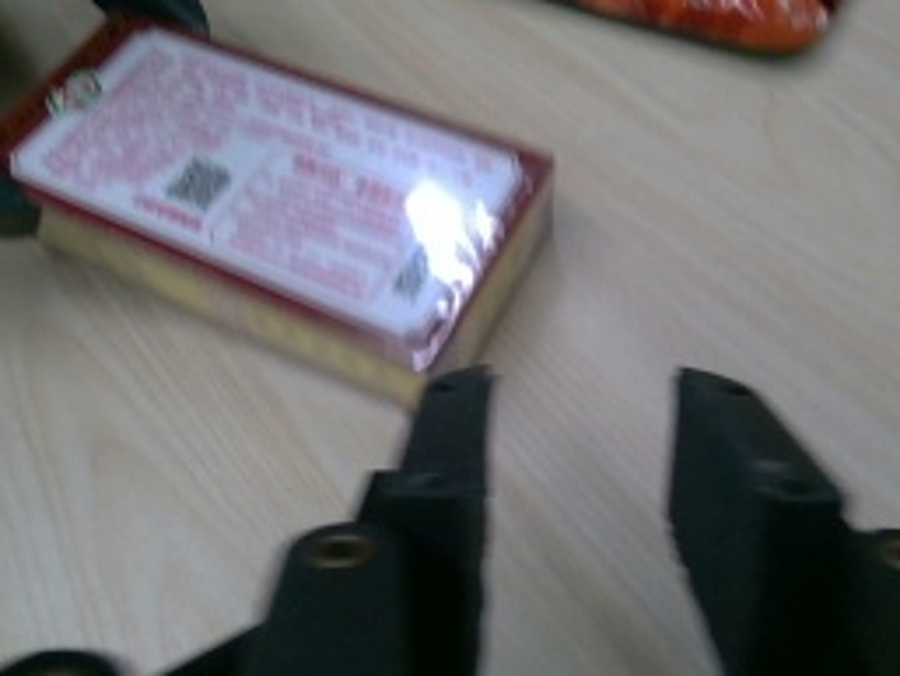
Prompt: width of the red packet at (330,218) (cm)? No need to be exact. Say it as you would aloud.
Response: six centimetres

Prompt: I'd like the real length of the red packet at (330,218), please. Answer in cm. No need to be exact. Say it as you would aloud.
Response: twelve centimetres

